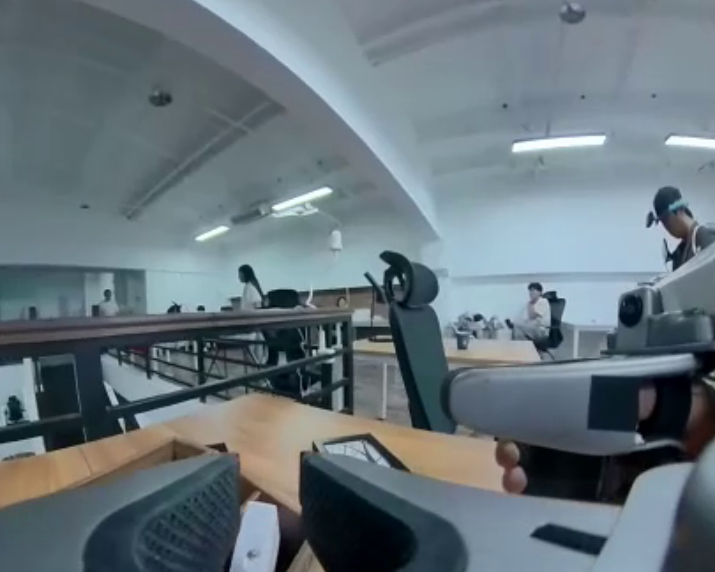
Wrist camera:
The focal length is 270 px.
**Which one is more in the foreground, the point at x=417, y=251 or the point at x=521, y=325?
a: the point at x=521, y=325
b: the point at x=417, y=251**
a

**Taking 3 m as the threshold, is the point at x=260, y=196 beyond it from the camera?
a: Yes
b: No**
a

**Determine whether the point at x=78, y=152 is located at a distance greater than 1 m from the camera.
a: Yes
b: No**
a

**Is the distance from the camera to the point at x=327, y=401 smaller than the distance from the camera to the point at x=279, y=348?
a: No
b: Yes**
b

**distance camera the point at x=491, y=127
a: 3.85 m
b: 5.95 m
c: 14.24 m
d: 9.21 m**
a

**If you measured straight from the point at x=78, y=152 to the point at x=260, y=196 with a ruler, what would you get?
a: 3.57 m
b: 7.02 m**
a

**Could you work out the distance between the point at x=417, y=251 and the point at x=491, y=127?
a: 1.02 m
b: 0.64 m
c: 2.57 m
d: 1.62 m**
c

